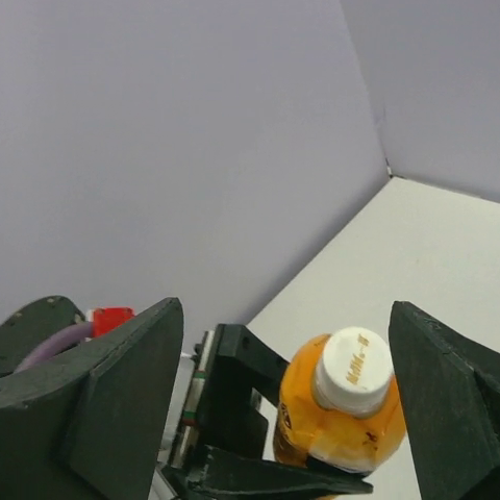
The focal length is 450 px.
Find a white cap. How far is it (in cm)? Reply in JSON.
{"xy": [353, 369], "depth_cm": 18.1}
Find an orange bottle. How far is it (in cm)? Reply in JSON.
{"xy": [341, 427], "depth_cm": 20.0}
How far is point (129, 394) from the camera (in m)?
0.099
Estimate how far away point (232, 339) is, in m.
0.270
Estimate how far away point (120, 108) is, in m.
0.586
